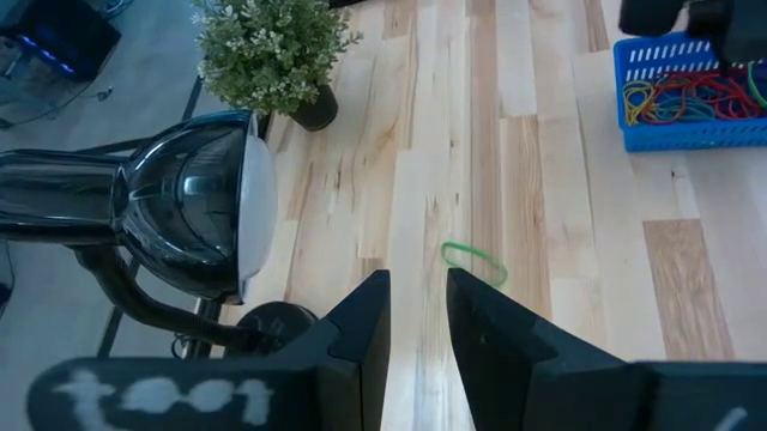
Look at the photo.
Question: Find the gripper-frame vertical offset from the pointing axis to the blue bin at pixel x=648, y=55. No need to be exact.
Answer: Up by 8 centimeters

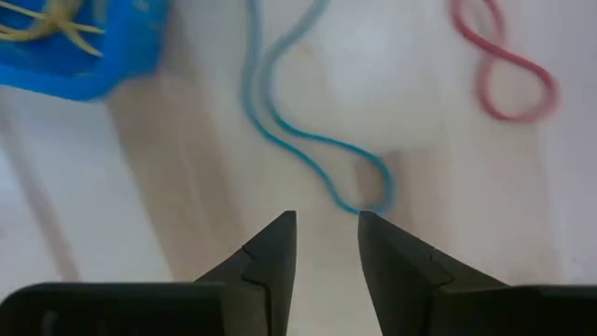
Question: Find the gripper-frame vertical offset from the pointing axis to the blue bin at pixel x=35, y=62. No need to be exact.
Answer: Up by 5 centimeters

